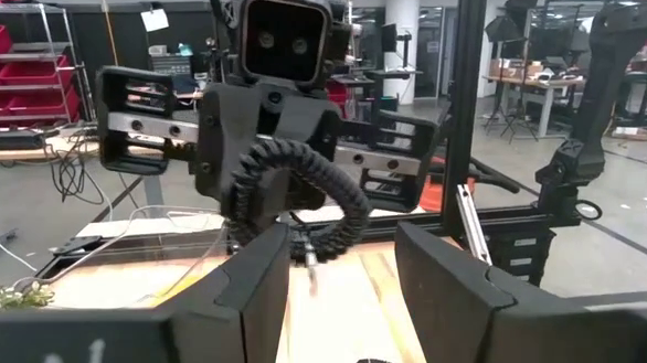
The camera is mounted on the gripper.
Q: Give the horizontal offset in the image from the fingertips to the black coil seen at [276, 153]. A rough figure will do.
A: left by 2 centimetres
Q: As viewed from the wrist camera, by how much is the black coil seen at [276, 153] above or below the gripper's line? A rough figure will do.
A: up by 2 centimetres
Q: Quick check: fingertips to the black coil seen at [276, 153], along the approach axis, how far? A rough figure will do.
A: 3 centimetres
